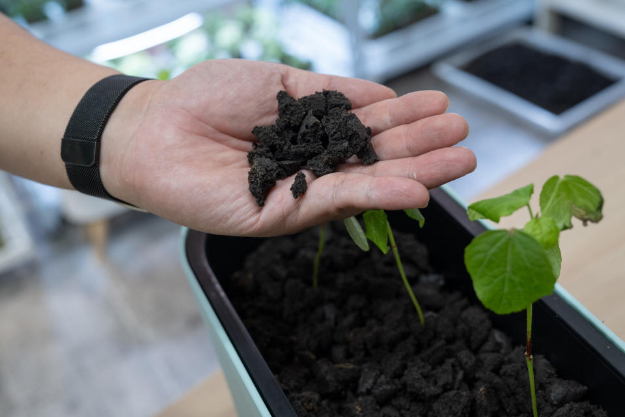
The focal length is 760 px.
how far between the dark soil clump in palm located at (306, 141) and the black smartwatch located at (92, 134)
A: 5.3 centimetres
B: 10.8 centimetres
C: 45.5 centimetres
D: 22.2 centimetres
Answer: B
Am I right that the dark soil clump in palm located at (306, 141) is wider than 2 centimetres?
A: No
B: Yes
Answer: B
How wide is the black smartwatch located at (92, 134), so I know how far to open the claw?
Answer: 1.8 centimetres
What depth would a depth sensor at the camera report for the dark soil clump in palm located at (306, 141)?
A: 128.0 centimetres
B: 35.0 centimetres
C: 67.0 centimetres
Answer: B
